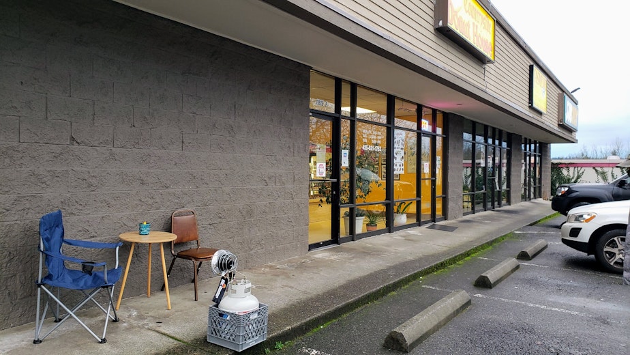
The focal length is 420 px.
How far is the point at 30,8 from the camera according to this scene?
3.83 meters

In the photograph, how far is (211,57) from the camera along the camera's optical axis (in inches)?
213

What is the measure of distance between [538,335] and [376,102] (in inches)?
236

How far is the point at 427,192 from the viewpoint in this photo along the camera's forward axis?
11.2 metres

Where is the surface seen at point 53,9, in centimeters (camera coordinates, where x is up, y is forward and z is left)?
(157, 398, 245)

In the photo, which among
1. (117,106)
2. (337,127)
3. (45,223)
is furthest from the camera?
(337,127)

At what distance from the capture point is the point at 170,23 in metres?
4.94

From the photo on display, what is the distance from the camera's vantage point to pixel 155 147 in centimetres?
483

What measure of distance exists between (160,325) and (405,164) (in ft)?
24.4

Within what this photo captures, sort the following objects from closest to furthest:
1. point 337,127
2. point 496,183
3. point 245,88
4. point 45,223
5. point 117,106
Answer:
point 45,223 → point 117,106 → point 245,88 → point 337,127 → point 496,183

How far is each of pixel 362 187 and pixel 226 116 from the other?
12.7 feet

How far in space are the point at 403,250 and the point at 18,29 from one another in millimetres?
6305

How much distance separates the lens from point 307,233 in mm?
7105

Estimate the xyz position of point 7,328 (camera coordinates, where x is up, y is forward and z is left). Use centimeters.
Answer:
(-132, 373, 270)

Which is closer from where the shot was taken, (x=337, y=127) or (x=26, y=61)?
(x=26, y=61)

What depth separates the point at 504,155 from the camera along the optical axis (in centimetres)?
1697

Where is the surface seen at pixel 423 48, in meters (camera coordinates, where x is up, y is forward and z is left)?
(2.30, 7.54, -1.93)

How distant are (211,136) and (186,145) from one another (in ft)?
1.32

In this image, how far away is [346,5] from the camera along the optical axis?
18.2 feet

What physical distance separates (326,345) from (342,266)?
2.45 meters

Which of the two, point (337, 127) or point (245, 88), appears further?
point (337, 127)

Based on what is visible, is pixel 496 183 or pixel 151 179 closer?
pixel 151 179

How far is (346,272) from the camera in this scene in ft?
19.4
